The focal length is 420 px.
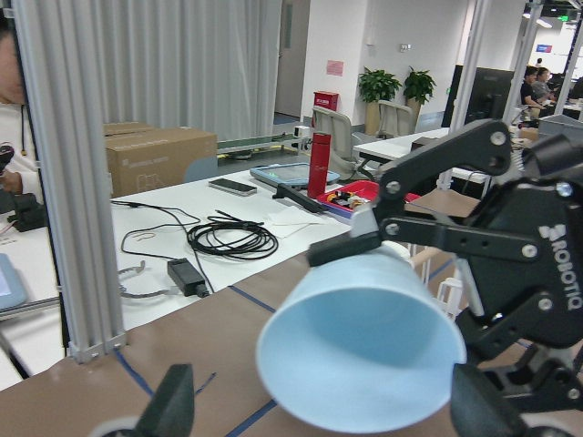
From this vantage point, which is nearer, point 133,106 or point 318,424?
point 318,424

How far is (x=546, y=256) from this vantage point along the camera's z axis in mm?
194

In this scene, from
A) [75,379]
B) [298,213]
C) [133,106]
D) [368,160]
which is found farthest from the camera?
[133,106]

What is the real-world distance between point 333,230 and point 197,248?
39.9 cm

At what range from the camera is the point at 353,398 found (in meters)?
0.195

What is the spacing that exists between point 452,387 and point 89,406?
48.3 centimetres

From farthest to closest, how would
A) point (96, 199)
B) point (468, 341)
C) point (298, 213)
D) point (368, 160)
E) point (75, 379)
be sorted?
point (368, 160) > point (298, 213) > point (75, 379) > point (96, 199) > point (468, 341)

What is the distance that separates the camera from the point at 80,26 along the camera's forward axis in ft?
1.380

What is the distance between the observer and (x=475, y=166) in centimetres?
19.1

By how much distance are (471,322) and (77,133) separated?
1.388 ft

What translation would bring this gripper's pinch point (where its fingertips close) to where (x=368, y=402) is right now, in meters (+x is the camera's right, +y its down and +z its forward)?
(0.022, 0.026, 0.033)

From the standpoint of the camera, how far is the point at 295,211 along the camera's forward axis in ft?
4.338

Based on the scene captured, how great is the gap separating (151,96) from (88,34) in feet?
11.731

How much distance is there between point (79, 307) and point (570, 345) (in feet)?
1.655

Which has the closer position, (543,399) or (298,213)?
(543,399)

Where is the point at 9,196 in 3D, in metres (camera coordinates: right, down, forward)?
(-0.696, -0.059, 1.032)

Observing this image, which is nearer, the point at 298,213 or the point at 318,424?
the point at 318,424

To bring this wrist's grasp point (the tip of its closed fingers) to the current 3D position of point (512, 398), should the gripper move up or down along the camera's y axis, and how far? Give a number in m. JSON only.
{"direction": "down", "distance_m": 0.030}

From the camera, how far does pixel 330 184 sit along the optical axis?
1.601m

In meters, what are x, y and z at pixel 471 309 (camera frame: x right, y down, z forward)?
(0.088, 0.045, 0.210)

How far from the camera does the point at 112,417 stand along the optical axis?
483mm

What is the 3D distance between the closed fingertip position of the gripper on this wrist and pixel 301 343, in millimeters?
46

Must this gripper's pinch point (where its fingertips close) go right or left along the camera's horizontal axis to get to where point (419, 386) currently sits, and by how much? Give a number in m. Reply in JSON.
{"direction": "right", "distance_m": 0.044}

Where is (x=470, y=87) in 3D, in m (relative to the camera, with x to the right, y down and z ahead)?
(0.530, -0.398, 1.267)

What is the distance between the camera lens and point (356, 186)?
5.018 feet

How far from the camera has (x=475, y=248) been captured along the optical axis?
19.4cm

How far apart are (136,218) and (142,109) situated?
285.4 centimetres
